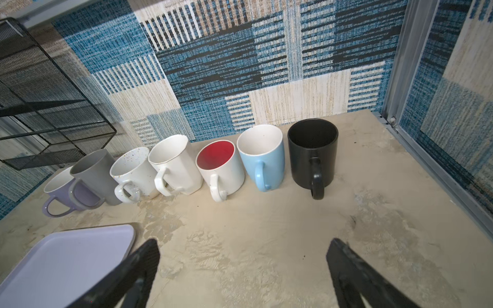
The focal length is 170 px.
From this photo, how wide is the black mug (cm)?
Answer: approx. 7.2 cm
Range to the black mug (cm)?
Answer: approx. 26.8 cm
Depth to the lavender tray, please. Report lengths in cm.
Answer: approx. 35.5 cm
